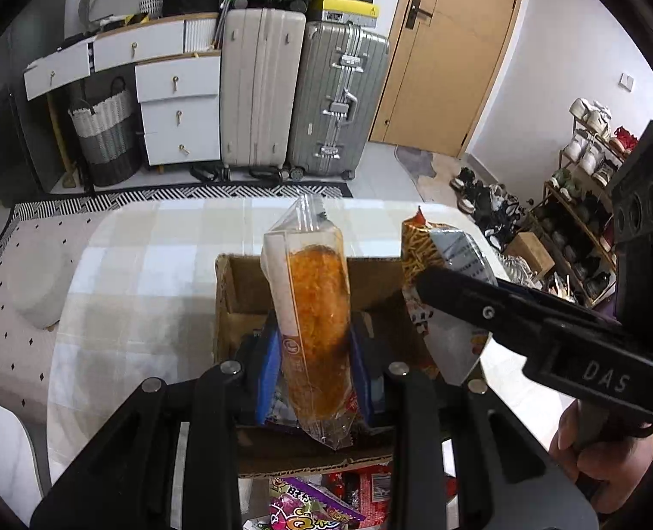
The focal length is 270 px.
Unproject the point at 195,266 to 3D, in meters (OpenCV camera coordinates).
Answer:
(-0.172, 0.003, 0.320)

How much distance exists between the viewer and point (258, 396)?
6.9cm

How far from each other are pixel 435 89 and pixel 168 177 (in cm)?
186.7

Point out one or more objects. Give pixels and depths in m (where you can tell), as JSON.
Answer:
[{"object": "woven basket", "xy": [103, 139], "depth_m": 0.802}, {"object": "wooden door", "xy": [448, 57], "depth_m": 1.306}, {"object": "open cardboard box", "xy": [237, 289], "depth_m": 0.233}, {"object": "shoe rack", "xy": [581, 203]}, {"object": "pale checked cloth", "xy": [151, 259], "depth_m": 0.309}]

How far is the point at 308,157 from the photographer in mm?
1177

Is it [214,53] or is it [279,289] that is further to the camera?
[214,53]

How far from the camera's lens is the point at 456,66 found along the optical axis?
1.36 m

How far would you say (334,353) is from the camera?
105 mm

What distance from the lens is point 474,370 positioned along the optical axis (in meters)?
0.18

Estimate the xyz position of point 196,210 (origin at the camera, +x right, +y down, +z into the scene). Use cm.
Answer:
(-20.8, -8.6, 38.1)

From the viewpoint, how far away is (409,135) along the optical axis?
182.3cm

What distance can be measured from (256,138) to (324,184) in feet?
1.36

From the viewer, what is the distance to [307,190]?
1203 millimetres

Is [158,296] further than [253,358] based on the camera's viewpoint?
Yes

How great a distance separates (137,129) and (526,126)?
2.58 meters

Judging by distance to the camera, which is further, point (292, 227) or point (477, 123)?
point (477, 123)

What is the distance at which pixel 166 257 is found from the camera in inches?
12.49

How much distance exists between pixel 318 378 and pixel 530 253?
1.44m
